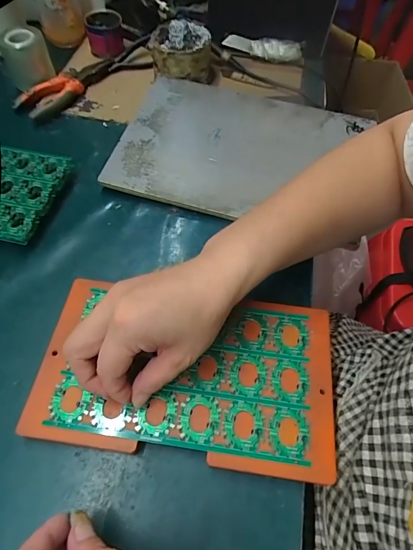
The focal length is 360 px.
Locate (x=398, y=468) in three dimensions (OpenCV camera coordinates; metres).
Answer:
(0.115, 0.116, 0.212)

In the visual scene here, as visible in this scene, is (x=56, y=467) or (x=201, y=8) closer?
(x=56, y=467)

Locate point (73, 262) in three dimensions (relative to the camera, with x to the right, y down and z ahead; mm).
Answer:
(-140, -13, 374)

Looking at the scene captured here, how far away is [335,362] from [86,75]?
524mm

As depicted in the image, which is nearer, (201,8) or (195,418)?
(195,418)

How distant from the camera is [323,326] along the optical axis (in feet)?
1.036

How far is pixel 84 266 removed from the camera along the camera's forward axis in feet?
1.220

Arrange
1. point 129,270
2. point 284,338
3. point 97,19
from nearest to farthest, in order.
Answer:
point 284,338 < point 129,270 < point 97,19

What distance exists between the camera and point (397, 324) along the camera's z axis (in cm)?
65.7

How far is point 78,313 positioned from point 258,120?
0.322m

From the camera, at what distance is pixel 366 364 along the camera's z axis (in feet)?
1.247

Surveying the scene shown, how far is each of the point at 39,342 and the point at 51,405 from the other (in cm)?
6.6

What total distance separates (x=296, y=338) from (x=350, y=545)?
0.157 metres

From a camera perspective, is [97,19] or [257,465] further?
[97,19]

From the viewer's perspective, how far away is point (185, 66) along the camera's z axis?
0.490 m

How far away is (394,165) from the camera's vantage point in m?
0.303

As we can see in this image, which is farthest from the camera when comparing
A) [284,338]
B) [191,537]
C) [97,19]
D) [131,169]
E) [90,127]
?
[97,19]

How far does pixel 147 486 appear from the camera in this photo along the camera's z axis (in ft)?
0.868

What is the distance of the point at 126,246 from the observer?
384 mm

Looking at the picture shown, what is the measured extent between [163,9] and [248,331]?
544 millimetres

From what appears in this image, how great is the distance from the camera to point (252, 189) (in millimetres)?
404

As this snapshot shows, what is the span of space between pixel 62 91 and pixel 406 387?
0.548 metres

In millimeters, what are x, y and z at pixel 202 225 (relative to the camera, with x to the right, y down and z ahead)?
(-5, -56, 401)
